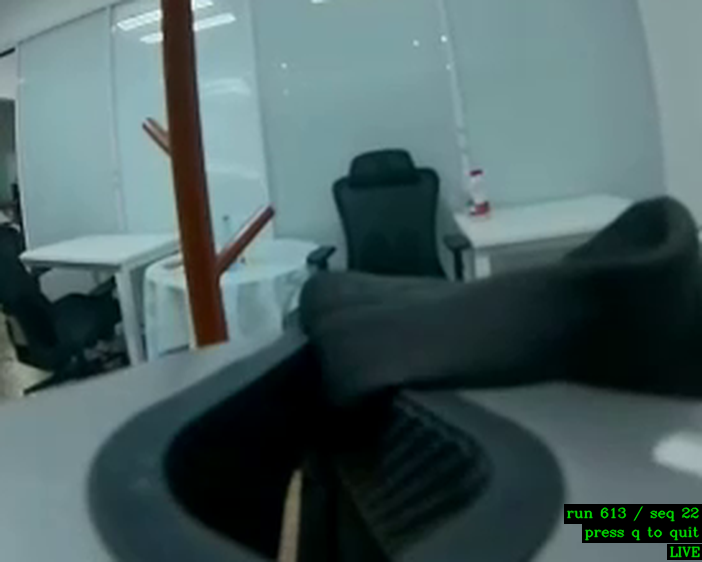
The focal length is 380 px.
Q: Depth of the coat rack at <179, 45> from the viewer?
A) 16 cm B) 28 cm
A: B) 28 cm
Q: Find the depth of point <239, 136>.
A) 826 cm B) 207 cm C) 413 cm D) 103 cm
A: B) 207 cm
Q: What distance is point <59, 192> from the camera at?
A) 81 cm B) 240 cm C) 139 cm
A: B) 240 cm
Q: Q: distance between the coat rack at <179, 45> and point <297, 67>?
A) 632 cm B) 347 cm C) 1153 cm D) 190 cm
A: D) 190 cm
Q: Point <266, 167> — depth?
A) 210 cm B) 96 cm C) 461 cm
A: A) 210 cm
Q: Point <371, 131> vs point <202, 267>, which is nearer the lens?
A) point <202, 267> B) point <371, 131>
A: A) point <202, 267>
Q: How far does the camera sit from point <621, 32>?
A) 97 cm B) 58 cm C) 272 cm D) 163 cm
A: D) 163 cm
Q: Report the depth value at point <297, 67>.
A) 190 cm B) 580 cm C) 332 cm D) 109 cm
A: A) 190 cm
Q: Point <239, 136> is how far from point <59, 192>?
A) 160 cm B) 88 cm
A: A) 160 cm
